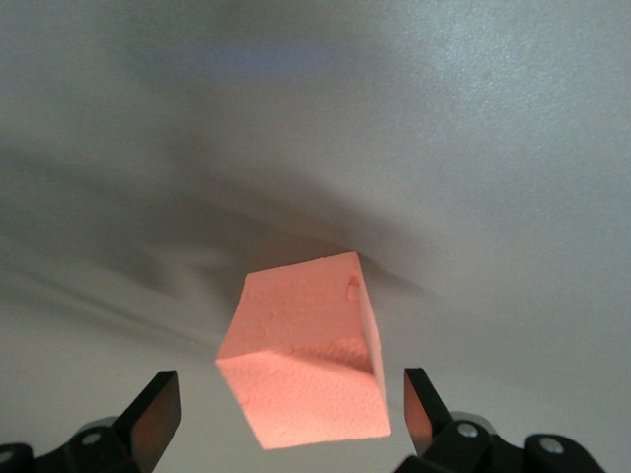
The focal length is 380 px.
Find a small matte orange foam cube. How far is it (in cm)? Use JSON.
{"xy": [299, 360], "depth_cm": 14.3}
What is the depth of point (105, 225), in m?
0.190
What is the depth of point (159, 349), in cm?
23.0
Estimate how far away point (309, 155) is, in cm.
16.6
